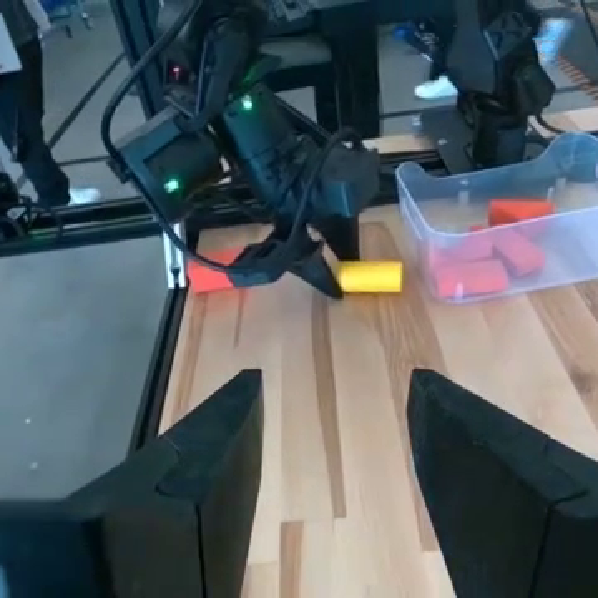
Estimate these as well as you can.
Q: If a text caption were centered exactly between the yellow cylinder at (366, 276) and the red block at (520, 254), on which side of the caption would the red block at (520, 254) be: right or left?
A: right
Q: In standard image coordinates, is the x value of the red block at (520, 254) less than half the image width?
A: no
